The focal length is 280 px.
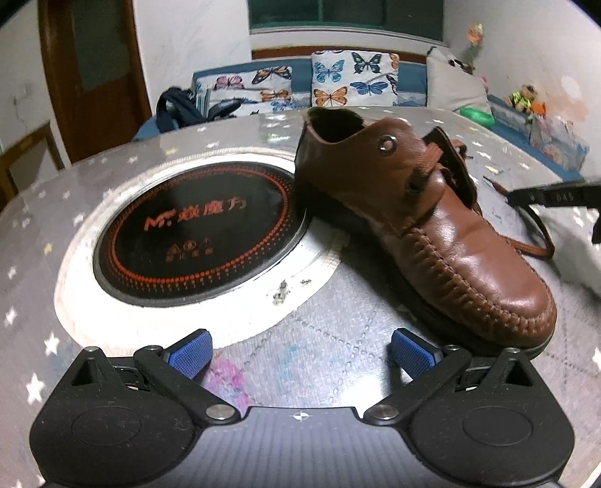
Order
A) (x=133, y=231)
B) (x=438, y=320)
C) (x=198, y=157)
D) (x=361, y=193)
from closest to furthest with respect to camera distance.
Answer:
(x=438, y=320)
(x=361, y=193)
(x=133, y=231)
(x=198, y=157)

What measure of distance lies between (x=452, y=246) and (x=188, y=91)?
137.2 centimetres

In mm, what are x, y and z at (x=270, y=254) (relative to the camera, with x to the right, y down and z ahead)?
(-24, -7, 212)

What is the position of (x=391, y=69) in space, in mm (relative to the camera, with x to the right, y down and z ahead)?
(599, -1299, 1449)

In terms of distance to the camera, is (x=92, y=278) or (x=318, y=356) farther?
(x=92, y=278)

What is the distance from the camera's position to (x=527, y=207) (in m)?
0.22

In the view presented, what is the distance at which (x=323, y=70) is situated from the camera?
1.44 meters

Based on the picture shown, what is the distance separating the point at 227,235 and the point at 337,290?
0.362ft

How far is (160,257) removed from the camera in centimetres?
21.8

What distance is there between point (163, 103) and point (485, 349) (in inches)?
53.10

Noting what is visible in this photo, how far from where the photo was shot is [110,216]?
10.72 inches

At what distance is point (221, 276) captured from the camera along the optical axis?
0.650 feet

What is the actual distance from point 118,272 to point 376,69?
1887 millimetres

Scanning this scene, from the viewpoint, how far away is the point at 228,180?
30.4 centimetres

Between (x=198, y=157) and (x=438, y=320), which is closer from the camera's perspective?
(x=438, y=320)

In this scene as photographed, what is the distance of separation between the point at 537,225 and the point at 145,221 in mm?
418

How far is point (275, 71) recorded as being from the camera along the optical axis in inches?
55.47

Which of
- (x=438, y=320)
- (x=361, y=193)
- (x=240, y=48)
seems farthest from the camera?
(x=240, y=48)

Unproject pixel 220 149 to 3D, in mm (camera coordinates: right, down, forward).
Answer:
(-117, -166, 368)

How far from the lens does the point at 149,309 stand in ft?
0.58

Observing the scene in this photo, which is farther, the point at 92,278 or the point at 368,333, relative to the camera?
the point at 92,278

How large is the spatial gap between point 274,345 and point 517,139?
2.05 m

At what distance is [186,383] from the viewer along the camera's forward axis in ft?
0.23
